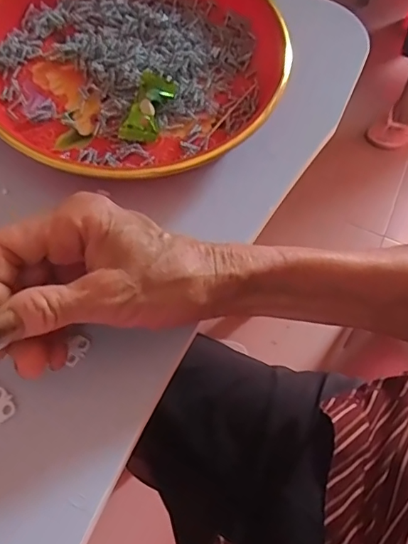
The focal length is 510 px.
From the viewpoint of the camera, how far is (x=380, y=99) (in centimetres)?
134.2

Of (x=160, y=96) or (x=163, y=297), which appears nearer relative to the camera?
(x=163, y=297)

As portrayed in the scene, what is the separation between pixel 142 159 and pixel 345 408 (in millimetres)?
247

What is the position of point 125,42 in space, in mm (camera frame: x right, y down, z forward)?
(-58, -170, 382)

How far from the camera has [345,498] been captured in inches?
14.61

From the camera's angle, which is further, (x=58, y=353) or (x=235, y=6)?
(x=235, y=6)

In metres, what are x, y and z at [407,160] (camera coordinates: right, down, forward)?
(0.527, -0.288, 1.323)

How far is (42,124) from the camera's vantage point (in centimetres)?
35.5

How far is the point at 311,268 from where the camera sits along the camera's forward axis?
0.268 metres

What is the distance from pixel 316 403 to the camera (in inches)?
16.55

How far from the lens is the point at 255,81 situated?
1.239ft

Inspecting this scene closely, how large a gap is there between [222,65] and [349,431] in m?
0.290

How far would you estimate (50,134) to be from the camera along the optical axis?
352 mm

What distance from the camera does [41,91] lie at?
368 mm

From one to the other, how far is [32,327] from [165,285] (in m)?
0.064

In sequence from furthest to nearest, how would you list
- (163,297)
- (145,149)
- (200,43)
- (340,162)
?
(340,162) > (200,43) > (145,149) > (163,297)

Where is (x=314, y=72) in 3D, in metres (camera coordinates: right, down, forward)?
(0.108, -0.195, 0.503)

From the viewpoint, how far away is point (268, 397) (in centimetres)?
42.7

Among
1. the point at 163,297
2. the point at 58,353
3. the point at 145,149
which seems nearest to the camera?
the point at 163,297

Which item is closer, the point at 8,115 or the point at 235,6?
the point at 8,115

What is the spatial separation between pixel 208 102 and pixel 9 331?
222mm

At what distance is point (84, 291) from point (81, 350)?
0.206 feet

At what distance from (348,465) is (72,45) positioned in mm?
374
